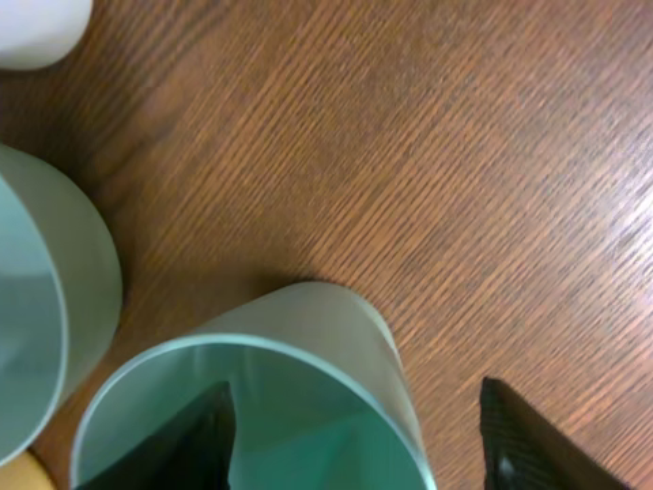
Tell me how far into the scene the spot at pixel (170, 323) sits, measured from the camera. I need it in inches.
Maybe 7.0 in.
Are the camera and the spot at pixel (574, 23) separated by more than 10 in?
No
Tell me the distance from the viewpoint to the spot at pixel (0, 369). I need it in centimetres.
Close to 18.9 cm.
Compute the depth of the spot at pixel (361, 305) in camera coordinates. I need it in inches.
6.0 in from the camera.
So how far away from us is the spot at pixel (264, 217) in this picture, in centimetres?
Looks like 16.5 cm.
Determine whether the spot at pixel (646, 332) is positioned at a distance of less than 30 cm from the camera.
Yes
